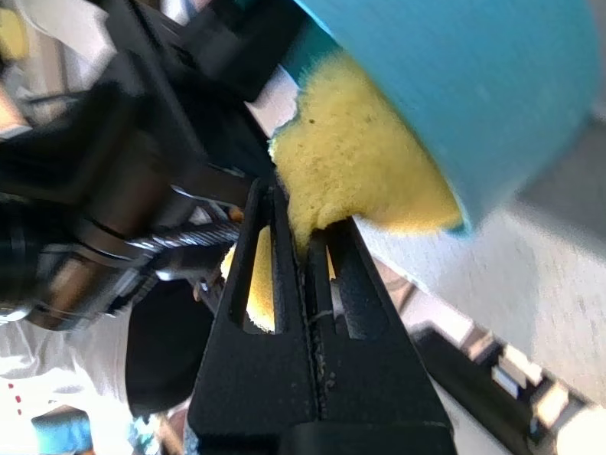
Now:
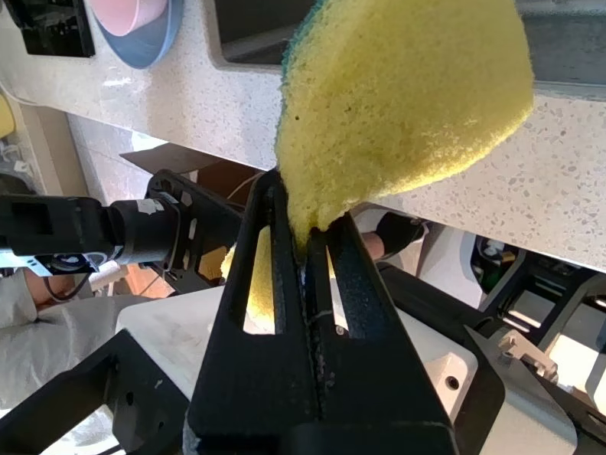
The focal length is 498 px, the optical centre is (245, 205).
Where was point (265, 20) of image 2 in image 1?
hidden
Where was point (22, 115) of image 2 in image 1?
[38, 43]
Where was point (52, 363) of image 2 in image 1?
hidden
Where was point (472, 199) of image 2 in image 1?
out of view
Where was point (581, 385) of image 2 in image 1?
[550, 429]
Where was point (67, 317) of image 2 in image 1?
hidden
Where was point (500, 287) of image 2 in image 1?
hidden
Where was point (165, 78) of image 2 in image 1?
hidden
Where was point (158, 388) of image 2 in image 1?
out of view
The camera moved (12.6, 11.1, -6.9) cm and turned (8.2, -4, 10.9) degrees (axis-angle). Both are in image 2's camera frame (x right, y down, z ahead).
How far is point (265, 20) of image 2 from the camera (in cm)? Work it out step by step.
In image 1: hidden, so can't triangulate
Depth by eye ~ 52.7 cm
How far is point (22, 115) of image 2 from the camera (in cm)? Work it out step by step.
In image 1: (38, 43)
Lens distortion: small
Corrected for the turn = (38, 43) rotated by (-8.2, 4, -10.9) degrees = (64, 158)
Disparity in y = 158 - 115 = 43 px
Pixels from centre = 158 - 205 = -47 px
Depth = (focal length * move down - pixels from centre * move ahead) / disparity = (498 * 11.1 - (-47) * (-6.9)) / 43 = (5527.8 - 324.3) / 43 = 5203.5 / 43 = 121.0 cm
